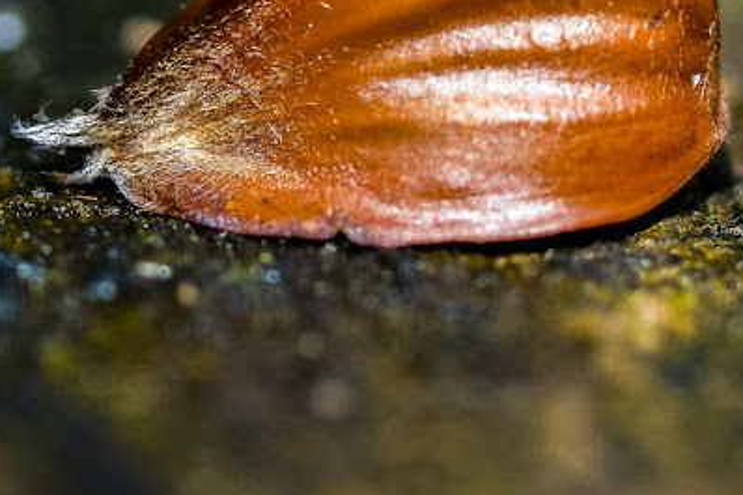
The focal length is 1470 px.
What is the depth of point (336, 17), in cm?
3.4
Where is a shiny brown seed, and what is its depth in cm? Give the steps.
Location: (426, 73)
Endpoints: (23, 135), (717, 28)
Size in the image = sqrt((717 - 23)**2 + (135 - 28)**2) = 702 px
Real size ~ 1.6 cm
Depth = focal length * real size / size in the image = 1470 * 1.6 / 702 = 3.4 cm
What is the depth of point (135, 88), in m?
0.04
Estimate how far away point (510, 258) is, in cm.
3.3
